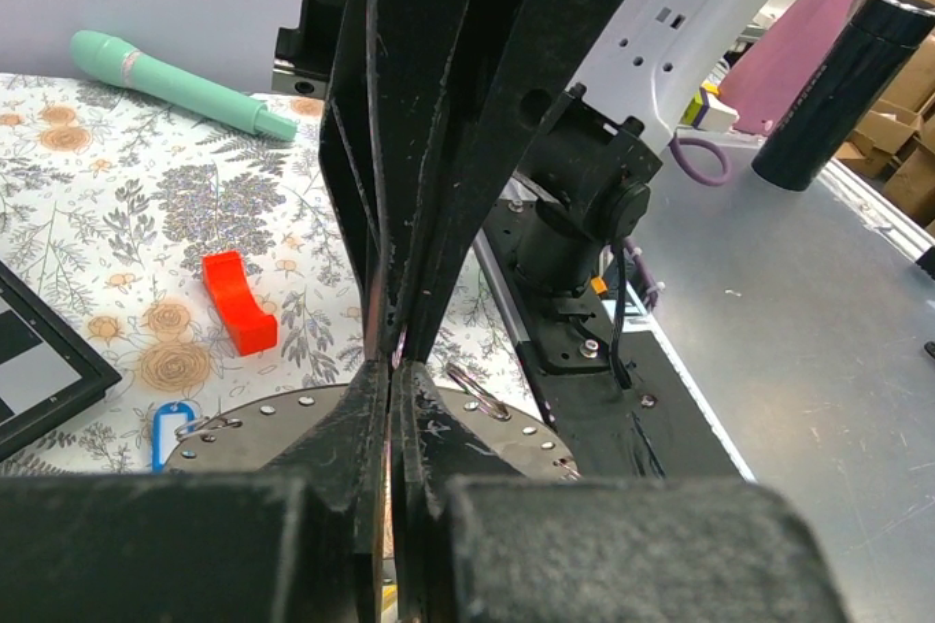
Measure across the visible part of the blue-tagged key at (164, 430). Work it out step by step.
Actual size ≈ 3.2 cm
Edge pixels: (152, 451), (183, 401)
Size in pixels = √((183 − 152)² + (451 − 401)²) = 59 px
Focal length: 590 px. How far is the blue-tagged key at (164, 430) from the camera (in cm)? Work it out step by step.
Depth = focal length × actual size ÷ size in pixels = 590 × 3.2 ÷ 59 = 32.0 cm
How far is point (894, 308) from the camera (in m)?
0.568
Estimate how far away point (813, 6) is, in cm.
73.0
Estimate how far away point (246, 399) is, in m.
0.362
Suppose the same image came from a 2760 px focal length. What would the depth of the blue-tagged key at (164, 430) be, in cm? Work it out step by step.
Depth = focal length × actual size ÷ size in pixels = 2760 × 3.2 ÷ 59 = 149.7 cm
